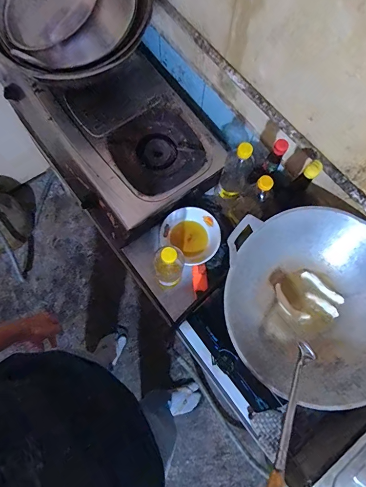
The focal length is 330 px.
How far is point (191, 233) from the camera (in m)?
0.856
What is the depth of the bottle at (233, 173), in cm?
80.3
